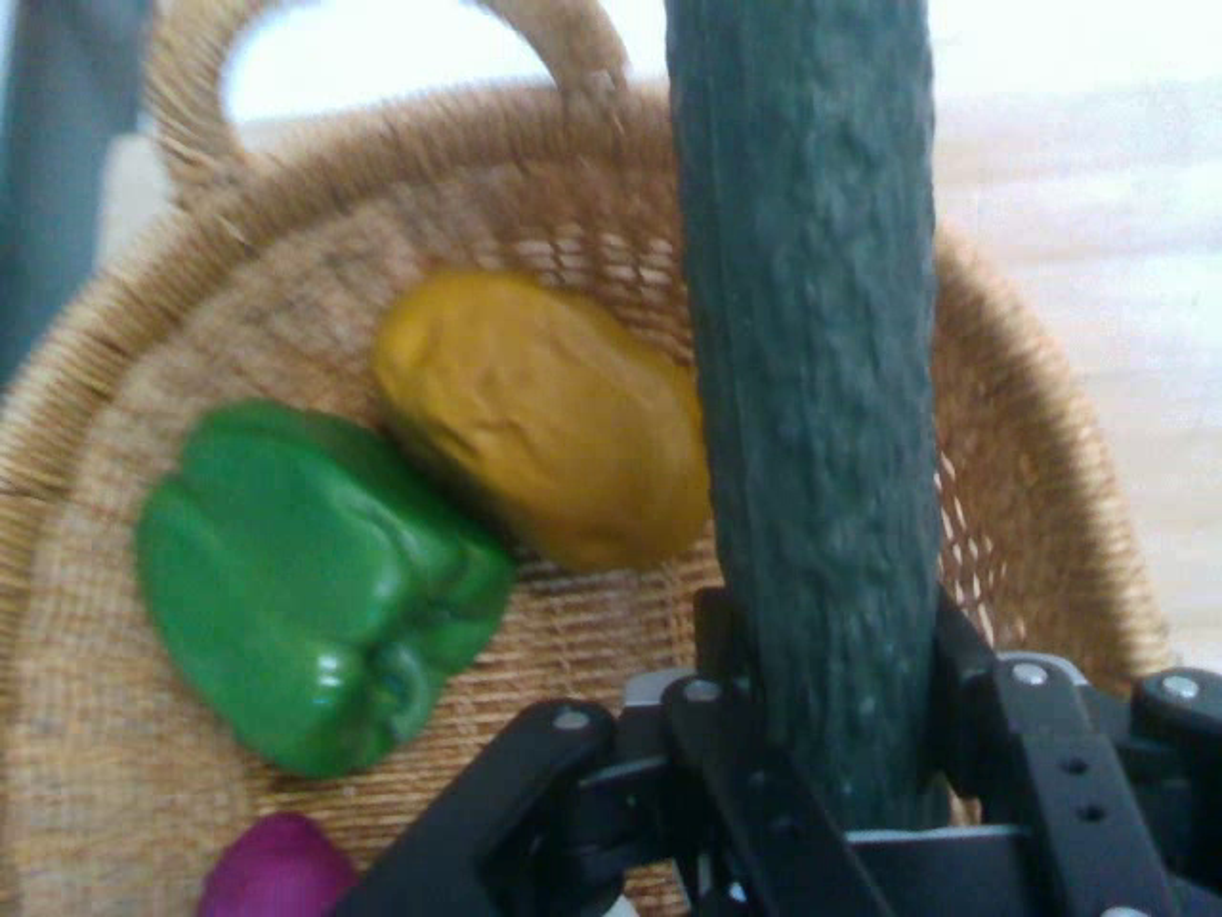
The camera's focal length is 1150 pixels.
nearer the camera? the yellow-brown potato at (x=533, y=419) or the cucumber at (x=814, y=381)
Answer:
The cucumber.
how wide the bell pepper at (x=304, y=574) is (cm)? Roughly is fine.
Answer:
8 centimeters.
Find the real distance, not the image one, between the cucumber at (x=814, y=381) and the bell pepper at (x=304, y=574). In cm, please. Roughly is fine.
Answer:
15 centimeters.
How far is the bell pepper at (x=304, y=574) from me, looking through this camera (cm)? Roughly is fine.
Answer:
25 centimeters.
